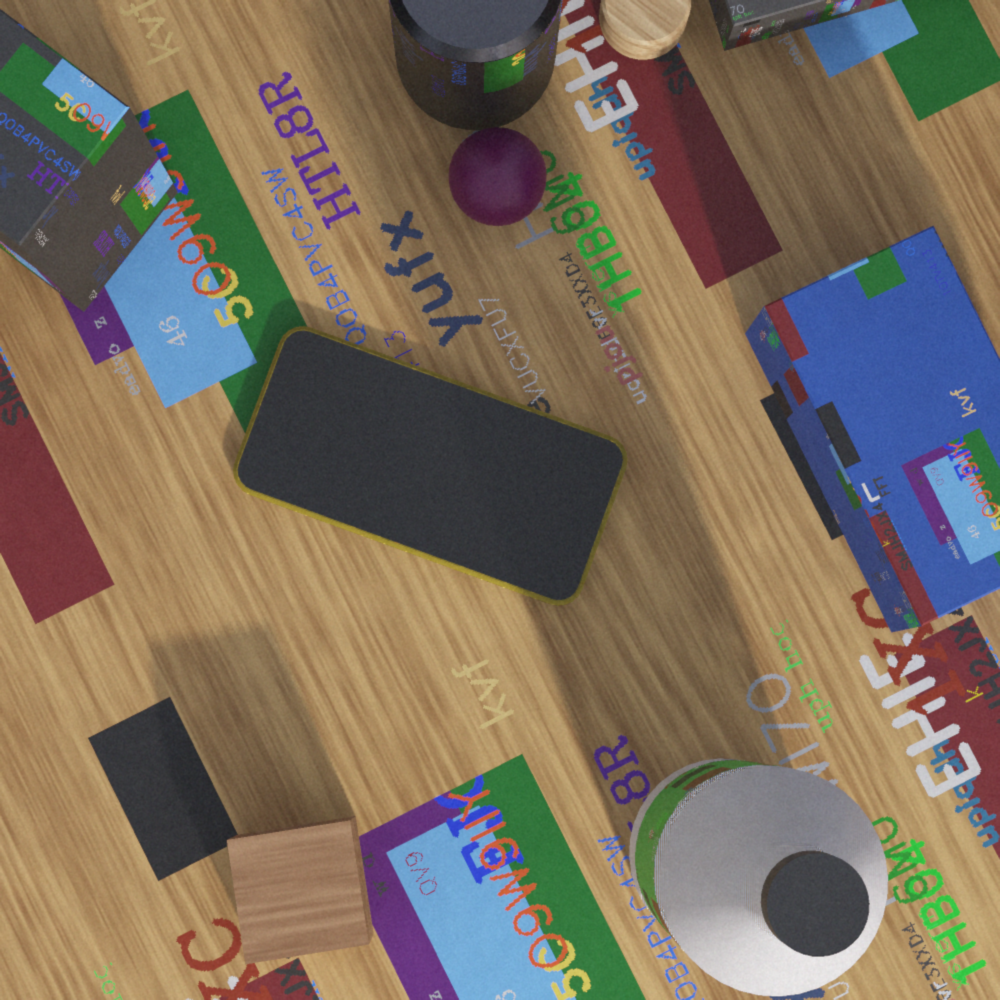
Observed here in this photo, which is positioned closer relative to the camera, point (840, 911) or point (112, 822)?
point (840, 911)

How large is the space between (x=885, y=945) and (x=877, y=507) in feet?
0.61

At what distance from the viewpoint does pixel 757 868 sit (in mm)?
820

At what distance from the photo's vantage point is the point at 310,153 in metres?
1.10

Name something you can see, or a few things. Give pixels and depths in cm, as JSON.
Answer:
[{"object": "ball", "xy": [497, 176], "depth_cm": 105.6}, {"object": "bottle", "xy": [760, 873], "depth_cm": 81.0}]

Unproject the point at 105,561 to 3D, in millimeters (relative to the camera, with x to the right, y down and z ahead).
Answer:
(-160, 25, 1082)

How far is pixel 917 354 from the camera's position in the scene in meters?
1.01

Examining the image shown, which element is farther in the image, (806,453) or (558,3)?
(806,453)

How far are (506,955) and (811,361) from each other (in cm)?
26.9

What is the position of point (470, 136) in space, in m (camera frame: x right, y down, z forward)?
(-0.012, -0.146, 1.070)

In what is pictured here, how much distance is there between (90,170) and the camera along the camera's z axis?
0.95 meters

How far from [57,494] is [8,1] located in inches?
8.10

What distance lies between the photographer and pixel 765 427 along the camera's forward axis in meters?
1.09

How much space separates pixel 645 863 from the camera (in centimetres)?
97.1

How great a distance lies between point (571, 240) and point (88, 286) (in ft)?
0.65

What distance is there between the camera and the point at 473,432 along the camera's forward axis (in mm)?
1079

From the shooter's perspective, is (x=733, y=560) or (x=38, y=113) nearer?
(x=38, y=113)

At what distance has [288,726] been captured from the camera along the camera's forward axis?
107.7 cm
